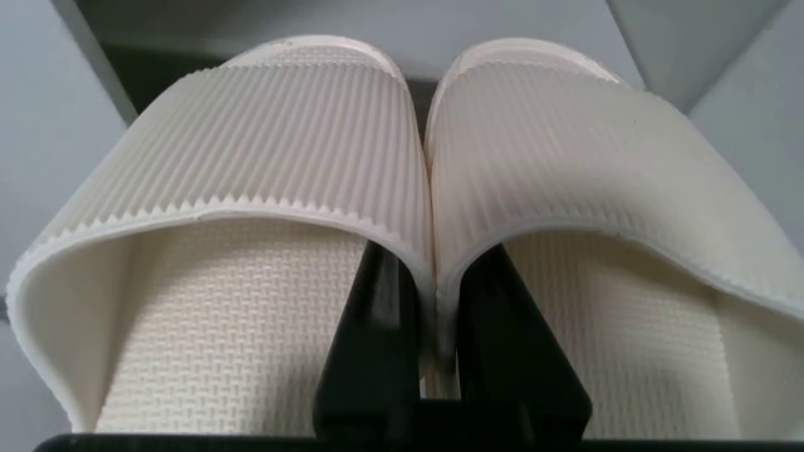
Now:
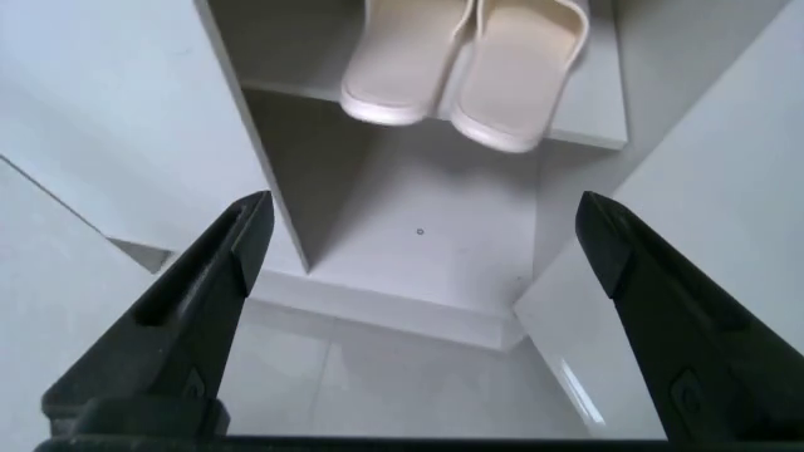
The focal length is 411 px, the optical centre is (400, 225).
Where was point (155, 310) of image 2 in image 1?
on the gripper
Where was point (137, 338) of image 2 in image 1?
on the gripper
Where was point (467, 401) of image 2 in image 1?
out of view
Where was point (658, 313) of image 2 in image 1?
on the gripper
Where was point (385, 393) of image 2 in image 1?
out of view
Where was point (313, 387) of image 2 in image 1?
out of view
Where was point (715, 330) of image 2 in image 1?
on the gripper
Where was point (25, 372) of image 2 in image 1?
out of view
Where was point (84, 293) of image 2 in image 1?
out of view
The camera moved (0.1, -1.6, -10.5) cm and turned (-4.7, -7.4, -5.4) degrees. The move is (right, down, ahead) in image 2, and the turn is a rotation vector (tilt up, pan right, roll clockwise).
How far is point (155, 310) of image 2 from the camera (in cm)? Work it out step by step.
Same point in image 1: it moves with the camera, so can't triangulate
Depth: about 7.9 cm
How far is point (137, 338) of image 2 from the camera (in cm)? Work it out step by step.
Same point in image 1: it moves with the camera, so can't triangulate
Depth: about 7.1 cm
